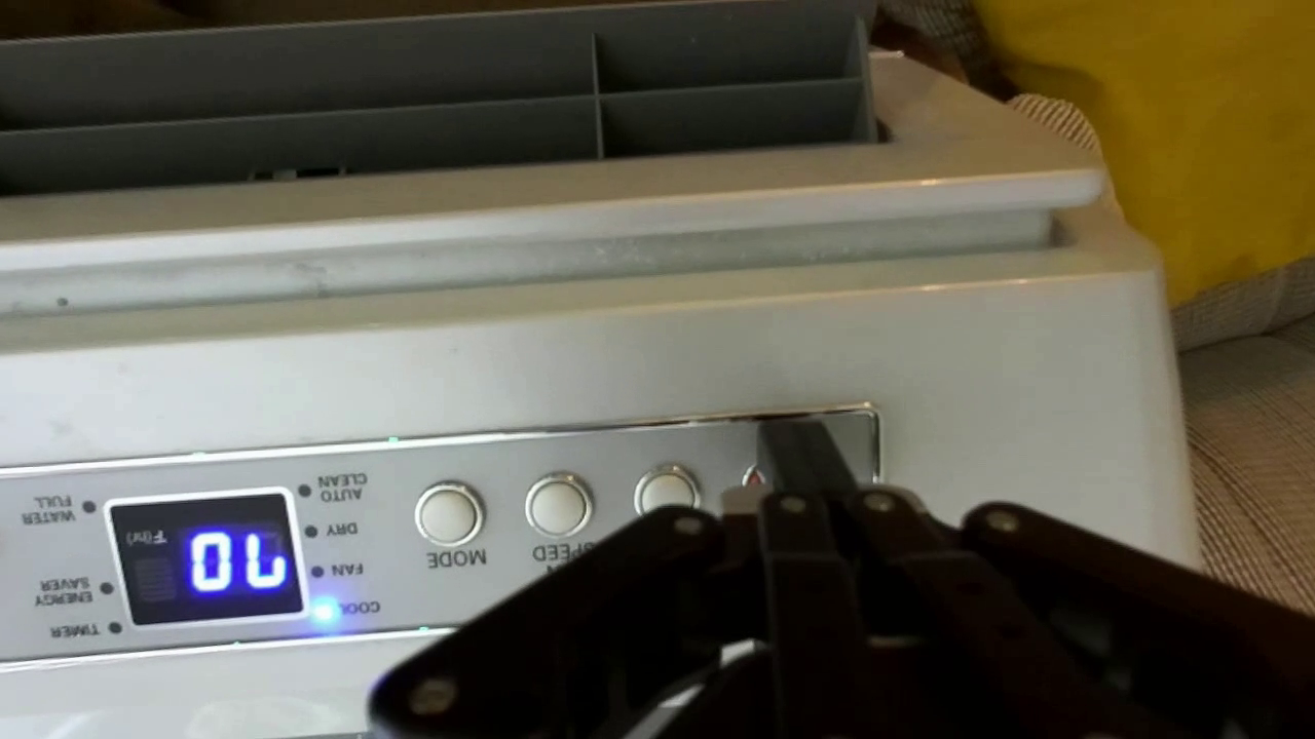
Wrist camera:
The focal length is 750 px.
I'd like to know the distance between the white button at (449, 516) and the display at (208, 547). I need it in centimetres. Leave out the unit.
5.7
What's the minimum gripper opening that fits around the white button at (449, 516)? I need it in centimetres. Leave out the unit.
1.5
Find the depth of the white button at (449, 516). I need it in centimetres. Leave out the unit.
17.8
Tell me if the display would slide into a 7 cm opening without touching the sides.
yes
